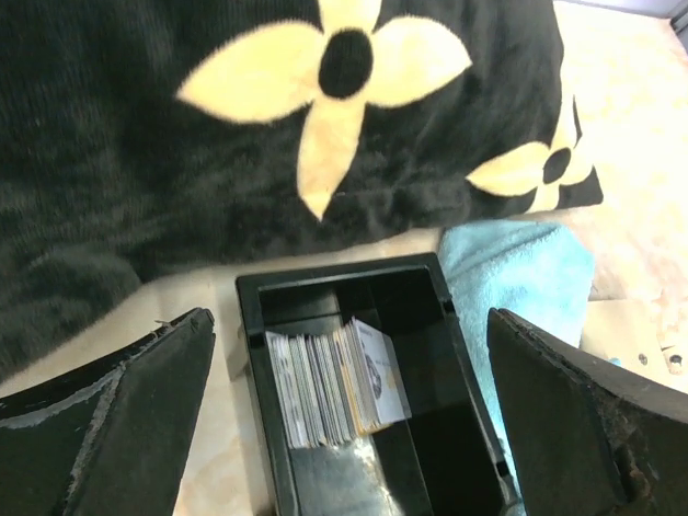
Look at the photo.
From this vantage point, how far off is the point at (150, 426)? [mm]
About 102mm.
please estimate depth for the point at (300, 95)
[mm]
About 231mm.
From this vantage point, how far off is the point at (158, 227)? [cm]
About 23.9cm.
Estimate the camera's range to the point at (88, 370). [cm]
About 9.4cm.
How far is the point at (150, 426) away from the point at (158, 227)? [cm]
About 15.5cm.
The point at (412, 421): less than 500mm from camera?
Yes.
